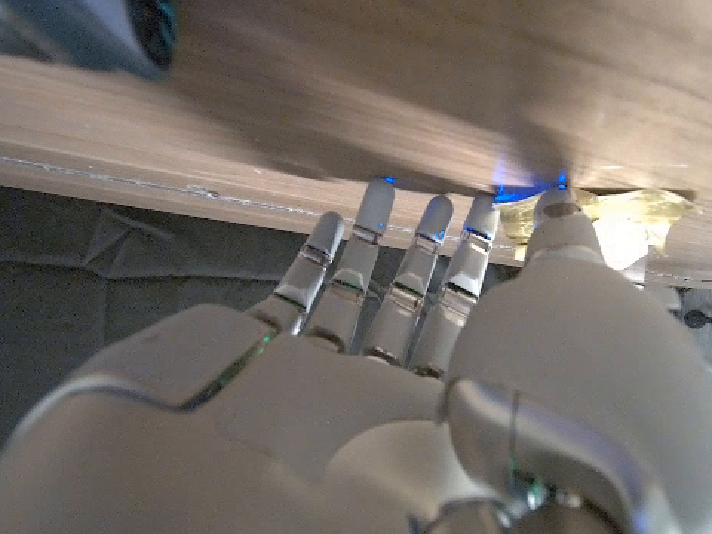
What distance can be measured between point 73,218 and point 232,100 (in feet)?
1.934

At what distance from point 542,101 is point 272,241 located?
563 millimetres

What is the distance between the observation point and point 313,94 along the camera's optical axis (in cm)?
8.3

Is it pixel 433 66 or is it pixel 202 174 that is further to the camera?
pixel 202 174

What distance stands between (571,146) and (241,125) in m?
0.098

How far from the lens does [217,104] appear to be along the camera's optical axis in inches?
3.95

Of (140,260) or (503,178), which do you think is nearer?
(503,178)

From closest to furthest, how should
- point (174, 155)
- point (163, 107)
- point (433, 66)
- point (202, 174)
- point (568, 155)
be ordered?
point (433, 66) < point (568, 155) < point (163, 107) < point (174, 155) < point (202, 174)

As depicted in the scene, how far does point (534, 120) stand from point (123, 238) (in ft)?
2.044

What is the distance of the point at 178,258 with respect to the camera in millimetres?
573

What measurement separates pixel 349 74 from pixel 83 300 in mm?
628

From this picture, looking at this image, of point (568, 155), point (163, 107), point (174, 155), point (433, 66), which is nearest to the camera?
point (433, 66)

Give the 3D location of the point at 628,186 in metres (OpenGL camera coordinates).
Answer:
(0.094, 0.026, -0.101)

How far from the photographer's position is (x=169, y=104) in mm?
107

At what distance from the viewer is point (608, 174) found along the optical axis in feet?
0.308

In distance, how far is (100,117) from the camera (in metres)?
0.131

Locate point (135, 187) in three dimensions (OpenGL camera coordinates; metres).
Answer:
(-0.163, 0.055, -0.284)

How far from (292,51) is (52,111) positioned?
112 mm

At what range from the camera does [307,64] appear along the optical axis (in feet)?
0.232

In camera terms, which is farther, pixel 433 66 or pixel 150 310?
pixel 150 310

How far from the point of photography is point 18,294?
54.5cm

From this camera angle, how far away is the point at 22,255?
546mm

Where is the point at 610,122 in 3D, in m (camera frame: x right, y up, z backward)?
(0.057, 0.030, -0.067)
